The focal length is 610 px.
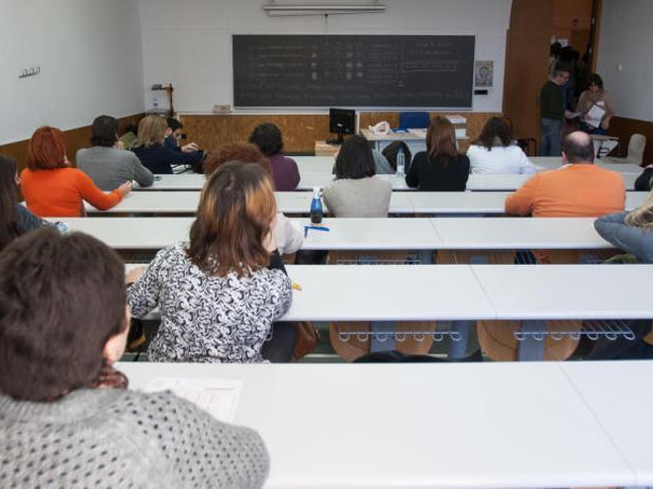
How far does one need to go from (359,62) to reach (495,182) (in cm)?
510

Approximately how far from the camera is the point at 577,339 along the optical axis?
99.5 inches

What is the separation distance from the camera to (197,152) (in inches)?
226

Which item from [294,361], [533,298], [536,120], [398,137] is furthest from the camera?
[536,120]

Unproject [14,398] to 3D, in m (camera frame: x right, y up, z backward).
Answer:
(-0.49, -0.24, -0.95)

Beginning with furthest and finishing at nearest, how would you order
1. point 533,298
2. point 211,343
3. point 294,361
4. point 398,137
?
point 398,137
point 294,361
point 533,298
point 211,343

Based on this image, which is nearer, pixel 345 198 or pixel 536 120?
pixel 345 198

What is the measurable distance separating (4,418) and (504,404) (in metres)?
1.13

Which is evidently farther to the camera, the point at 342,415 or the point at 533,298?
the point at 533,298

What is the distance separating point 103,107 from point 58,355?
7.48 m

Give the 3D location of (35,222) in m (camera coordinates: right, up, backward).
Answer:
(-1.34, 0.10, -2.80)

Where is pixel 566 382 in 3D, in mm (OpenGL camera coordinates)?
(638, -369, -1647)

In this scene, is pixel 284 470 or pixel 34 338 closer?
pixel 34 338

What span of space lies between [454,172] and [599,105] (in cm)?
515

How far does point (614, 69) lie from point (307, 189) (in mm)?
6610

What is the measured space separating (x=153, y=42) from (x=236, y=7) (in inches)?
54.9

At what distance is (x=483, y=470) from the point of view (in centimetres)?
130

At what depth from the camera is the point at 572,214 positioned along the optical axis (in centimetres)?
370

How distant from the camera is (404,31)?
9.45 metres

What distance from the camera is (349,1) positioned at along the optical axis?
30.5 feet

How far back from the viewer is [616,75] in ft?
30.4

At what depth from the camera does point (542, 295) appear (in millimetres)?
2293

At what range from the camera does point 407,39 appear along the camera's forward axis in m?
9.48
